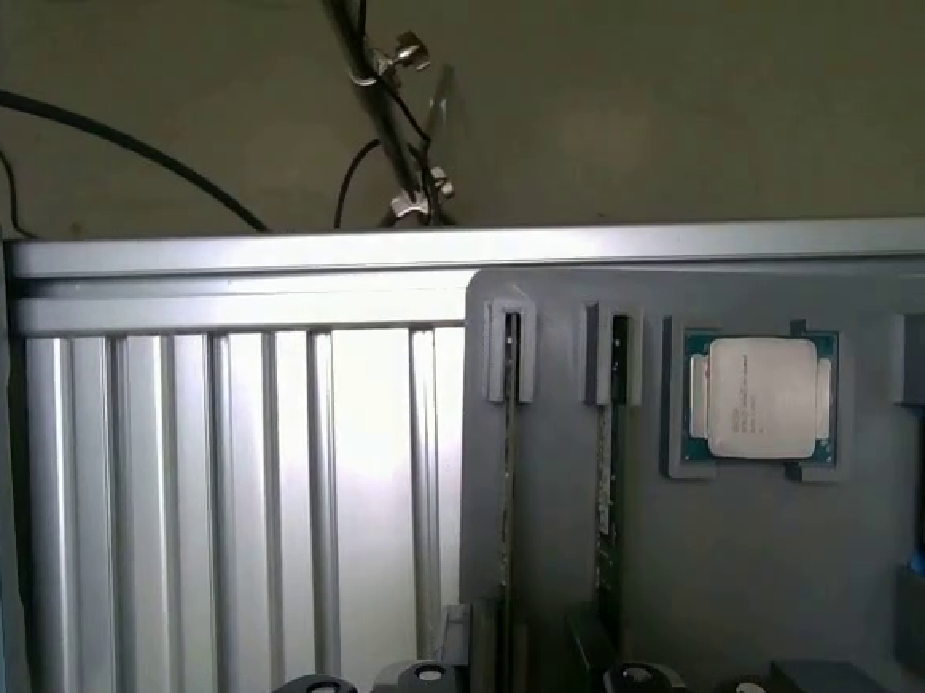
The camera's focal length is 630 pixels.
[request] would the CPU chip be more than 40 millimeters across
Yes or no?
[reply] Yes
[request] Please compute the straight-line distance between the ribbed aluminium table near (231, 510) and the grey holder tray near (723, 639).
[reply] 194 millimeters
